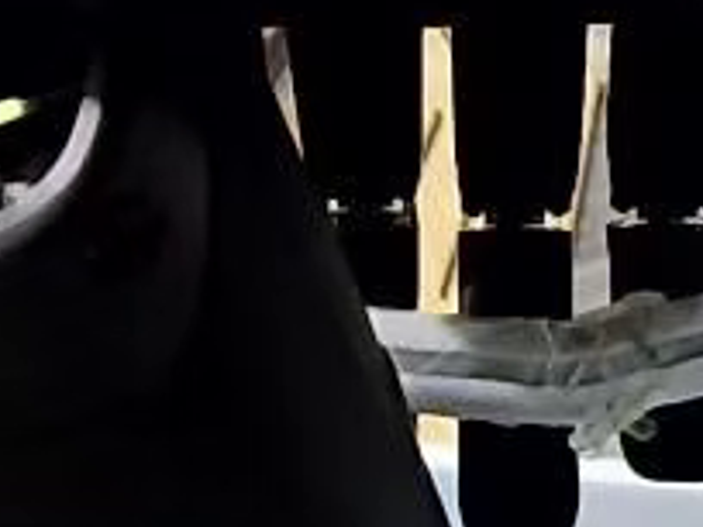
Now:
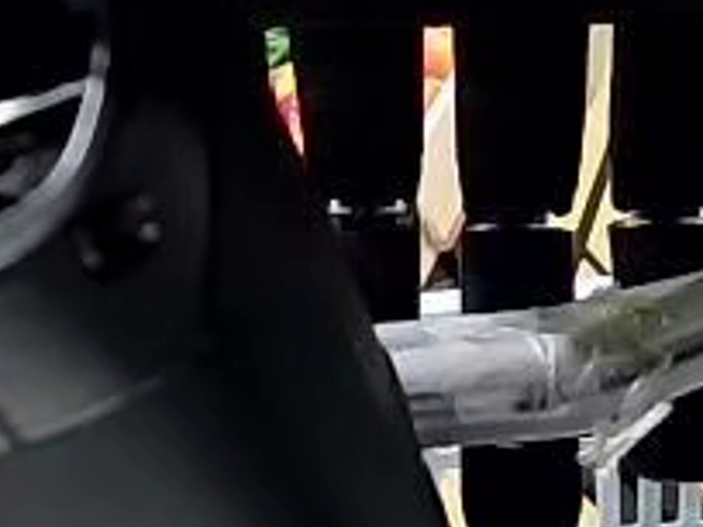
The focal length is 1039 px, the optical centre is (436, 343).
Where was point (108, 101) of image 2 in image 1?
on the gripper
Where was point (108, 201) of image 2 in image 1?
on the gripper
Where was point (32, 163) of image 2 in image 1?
on the gripper
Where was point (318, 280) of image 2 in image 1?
on the gripper
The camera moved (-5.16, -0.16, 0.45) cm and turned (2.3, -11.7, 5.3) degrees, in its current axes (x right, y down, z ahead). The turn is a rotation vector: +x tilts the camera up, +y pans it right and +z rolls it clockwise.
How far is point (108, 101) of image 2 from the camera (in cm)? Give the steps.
Same point in image 1: it moves with the camera, so can't triangulate
Depth by eye ~ 5.5 cm
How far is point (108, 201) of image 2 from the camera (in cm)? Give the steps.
Same point in image 1: it moves with the camera, so can't triangulate
Depth by eye ~ 5.6 cm
